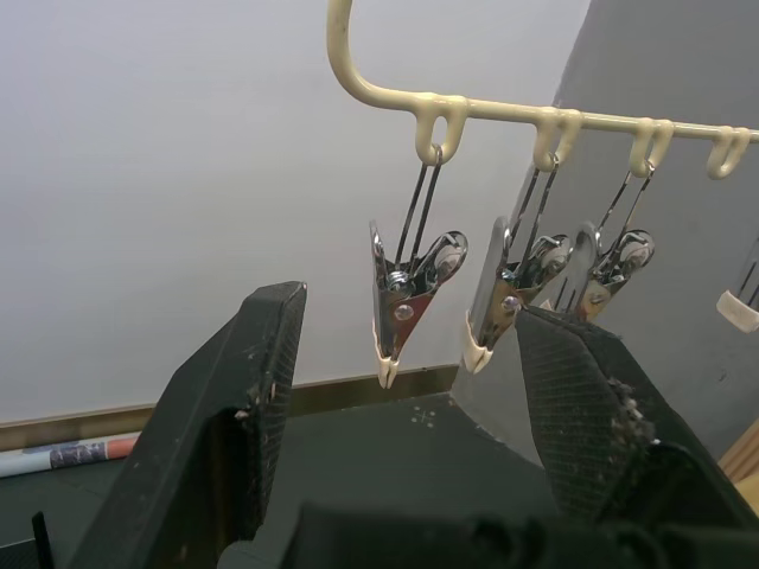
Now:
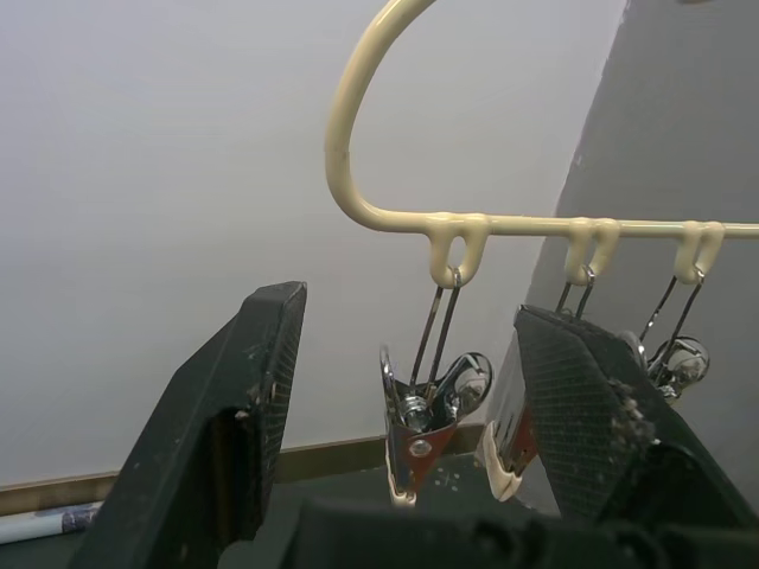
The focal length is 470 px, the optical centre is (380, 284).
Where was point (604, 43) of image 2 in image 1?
out of view
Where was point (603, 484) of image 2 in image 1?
on the gripper
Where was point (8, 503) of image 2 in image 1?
out of view
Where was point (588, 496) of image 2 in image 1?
on the gripper
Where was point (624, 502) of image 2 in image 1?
on the gripper
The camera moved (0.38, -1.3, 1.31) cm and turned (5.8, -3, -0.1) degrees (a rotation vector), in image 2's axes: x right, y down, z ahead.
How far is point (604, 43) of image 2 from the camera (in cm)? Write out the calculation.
In image 1: out of view, so can't triangulate
Estimated depth ~ 76.9 cm
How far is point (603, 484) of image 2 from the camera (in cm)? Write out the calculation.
In image 1: it moves with the camera, so can't triangulate
Estimated depth ~ 6.8 cm
